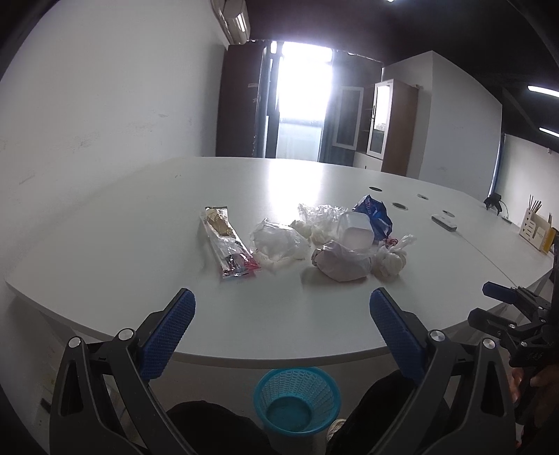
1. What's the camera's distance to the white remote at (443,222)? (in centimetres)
56.2 centimetres
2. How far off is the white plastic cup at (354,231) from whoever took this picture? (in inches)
13.9 inches
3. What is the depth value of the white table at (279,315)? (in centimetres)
24.3 centimetres
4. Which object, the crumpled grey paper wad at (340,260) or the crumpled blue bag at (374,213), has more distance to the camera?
the crumpled blue bag
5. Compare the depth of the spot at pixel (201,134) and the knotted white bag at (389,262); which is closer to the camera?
the knotted white bag at (389,262)
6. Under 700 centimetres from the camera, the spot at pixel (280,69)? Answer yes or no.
yes
